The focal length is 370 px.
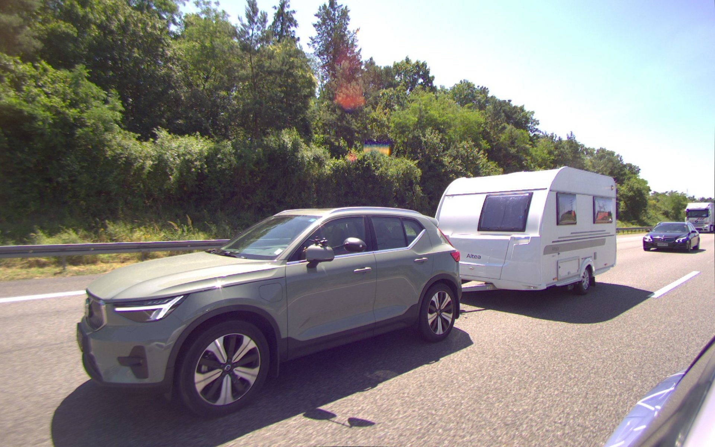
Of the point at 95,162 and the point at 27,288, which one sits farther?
the point at 95,162

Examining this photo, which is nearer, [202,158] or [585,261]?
[585,261]

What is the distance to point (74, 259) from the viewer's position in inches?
472

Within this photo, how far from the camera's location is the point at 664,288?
8.04m

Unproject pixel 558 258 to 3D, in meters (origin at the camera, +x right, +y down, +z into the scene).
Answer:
(3.61, 0.66, 6.48)

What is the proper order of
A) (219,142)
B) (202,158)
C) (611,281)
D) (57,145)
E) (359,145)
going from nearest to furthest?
(611,281) → (57,145) → (202,158) → (219,142) → (359,145)

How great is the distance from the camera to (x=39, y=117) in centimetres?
1273

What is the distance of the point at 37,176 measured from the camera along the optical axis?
45.7ft

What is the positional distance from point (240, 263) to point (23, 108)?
14180 mm

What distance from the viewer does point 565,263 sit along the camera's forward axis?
6.66 metres

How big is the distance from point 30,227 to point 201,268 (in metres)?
13.4

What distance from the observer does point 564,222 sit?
672 centimetres

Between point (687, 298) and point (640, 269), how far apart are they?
4539mm

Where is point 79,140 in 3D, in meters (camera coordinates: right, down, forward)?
(-10.56, -2.93, 14.28)

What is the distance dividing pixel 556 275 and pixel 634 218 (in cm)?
7024

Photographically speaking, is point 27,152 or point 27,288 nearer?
point 27,288

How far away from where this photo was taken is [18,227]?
12.5 m

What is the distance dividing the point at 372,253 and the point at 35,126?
14631 millimetres

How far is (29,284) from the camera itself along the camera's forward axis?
27.8 feet

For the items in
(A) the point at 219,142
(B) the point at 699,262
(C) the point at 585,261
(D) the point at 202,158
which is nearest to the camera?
(C) the point at 585,261

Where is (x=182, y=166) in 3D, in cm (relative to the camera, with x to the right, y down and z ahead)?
(-732, -218, 1588)

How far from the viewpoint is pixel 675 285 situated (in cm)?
834

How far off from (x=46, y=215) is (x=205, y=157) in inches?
243
